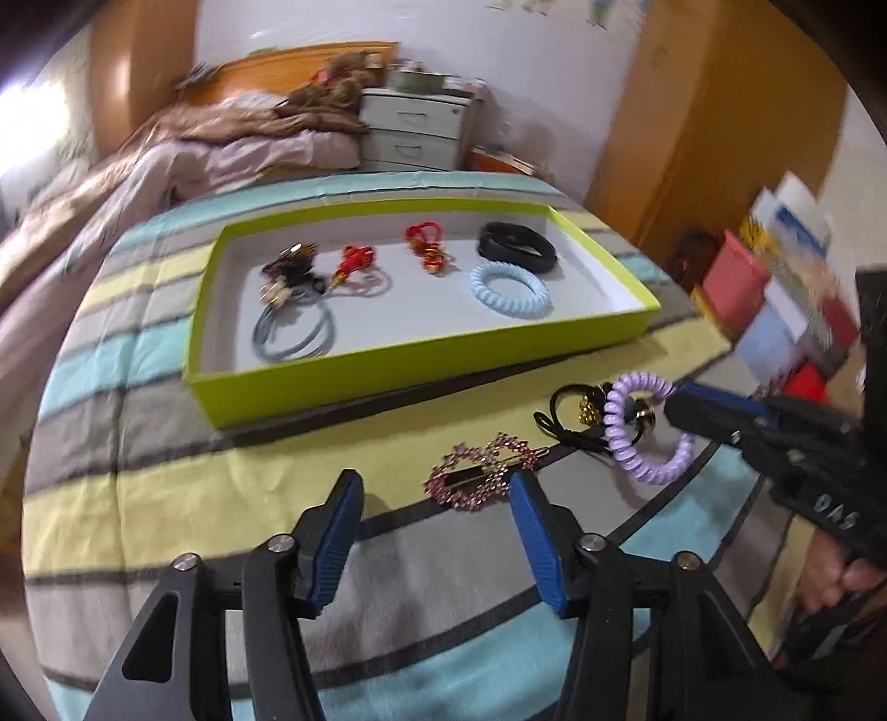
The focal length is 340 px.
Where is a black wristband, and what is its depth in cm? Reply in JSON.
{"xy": [519, 239], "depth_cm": 26.3}
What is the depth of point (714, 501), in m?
0.143
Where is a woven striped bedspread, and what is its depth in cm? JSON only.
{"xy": [436, 624], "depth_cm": 10.0}
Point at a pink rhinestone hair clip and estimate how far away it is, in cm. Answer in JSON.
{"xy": [494, 486], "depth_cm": 13.4}
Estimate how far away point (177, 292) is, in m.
0.180
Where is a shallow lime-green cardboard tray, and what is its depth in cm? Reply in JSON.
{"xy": [232, 399], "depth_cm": 11.9}
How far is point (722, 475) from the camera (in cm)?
15.6
